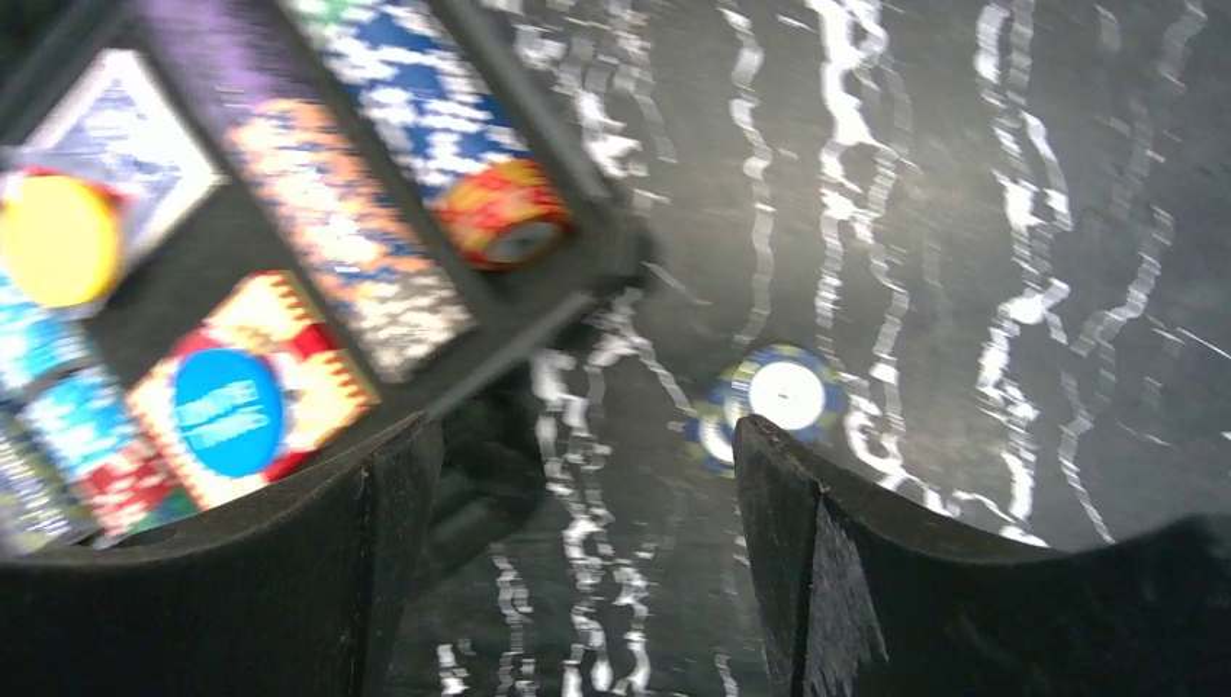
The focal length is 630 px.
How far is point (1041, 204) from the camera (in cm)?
23.4
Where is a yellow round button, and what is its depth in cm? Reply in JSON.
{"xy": [61, 235], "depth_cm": 23.7}
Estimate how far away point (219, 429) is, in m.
0.233
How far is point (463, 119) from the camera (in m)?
0.210
